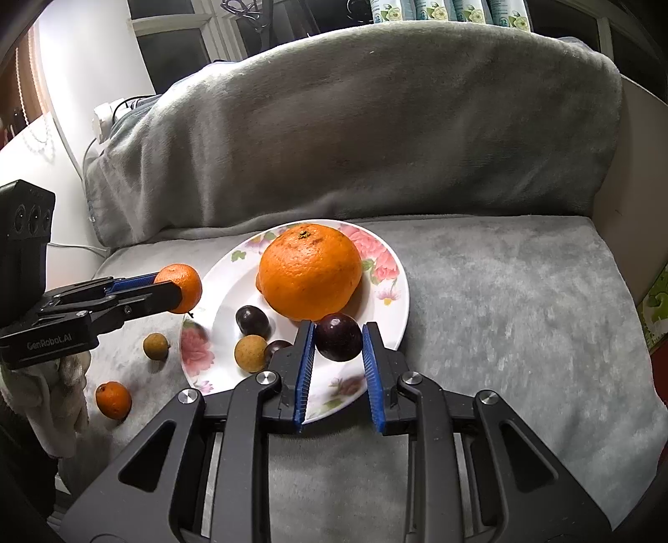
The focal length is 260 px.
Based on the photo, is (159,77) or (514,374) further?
(159,77)

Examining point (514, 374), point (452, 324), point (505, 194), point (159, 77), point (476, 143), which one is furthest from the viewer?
point (159, 77)

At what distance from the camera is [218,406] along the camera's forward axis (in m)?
0.067

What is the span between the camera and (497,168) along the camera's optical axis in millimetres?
196

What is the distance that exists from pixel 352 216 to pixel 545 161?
8.61 inches

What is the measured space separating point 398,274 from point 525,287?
0.108m

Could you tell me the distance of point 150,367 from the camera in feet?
0.633

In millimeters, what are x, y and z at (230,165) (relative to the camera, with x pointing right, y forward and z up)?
(-114, 248, 106)

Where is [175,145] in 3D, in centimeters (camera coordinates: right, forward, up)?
(-19.4, 24.4, 14.3)

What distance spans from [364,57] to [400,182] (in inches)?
4.96

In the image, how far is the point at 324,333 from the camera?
0.116 meters

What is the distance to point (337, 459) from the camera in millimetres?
117

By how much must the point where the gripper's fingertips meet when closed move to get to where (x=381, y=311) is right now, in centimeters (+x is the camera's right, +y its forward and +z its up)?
(2.9, 3.5, 0.5)

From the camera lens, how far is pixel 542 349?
12.5cm

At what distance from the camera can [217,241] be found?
313 mm

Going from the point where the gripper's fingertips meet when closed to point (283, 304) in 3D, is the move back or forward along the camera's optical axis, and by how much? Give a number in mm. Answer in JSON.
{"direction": "forward", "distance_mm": 35}

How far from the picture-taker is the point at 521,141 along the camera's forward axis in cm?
16.9

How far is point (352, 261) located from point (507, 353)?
0.125 metres

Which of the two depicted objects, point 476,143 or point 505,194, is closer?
point 476,143

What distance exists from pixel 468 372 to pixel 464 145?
187 millimetres

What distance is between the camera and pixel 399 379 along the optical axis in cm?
7.8

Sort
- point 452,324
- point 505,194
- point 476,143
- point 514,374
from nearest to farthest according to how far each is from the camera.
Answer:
point 514,374 < point 452,324 < point 476,143 < point 505,194

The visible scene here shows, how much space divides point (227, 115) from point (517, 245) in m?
0.299

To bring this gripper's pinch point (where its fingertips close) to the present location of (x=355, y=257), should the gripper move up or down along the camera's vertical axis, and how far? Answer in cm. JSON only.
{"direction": "up", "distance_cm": 4.1}

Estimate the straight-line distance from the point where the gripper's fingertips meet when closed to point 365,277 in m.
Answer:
0.072

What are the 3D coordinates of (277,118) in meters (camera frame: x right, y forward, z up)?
(-0.054, 0.207, 0.134)

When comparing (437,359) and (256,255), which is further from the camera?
(256,255)
